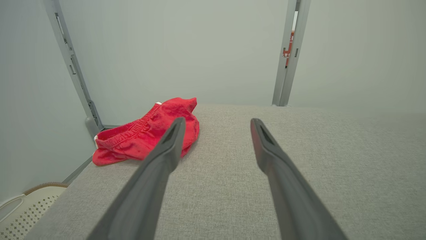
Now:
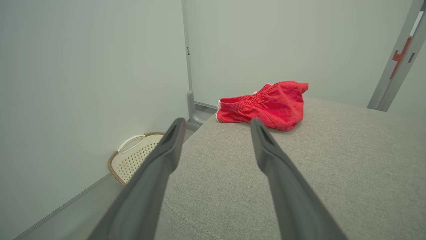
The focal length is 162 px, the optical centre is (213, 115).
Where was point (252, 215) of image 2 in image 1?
out of view
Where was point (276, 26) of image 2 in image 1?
[175, 34]
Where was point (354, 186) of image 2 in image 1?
[244, 219]
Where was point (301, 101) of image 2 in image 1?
[191, 119]
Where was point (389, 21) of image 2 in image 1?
[272, 22]
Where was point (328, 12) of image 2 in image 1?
[220, 17]
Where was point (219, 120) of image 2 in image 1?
[96, 164]
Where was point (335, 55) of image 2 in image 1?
[236, 58]
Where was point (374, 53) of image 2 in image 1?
[266, 53]
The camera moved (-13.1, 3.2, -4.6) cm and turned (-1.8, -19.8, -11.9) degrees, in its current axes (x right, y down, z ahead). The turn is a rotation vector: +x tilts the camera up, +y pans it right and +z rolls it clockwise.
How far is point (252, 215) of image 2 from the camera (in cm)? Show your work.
In image 1: out of view, so can't triangulate
Depth: about 21.4 cm
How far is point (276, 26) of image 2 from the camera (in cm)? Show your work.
In image 1: (175, 34)
Lens distortion: small
With the camera's turn undone = (175, 34) rotated by (1.8, 19.8, 11.9) degrees = (249, 27)
Parallax in x = 249 - 276 = -27 px
Pixels from centre = 249 - 213 = 36 px
Depth = (focal length * move right - pixels from centre * move ahead) / parallax = (162 * (-13.1) - 36 * (-4.6)) / (-27) = (-2122.2 - (-165.6)) / (-27) = -1956.6 / (-27) = 72.5 cm
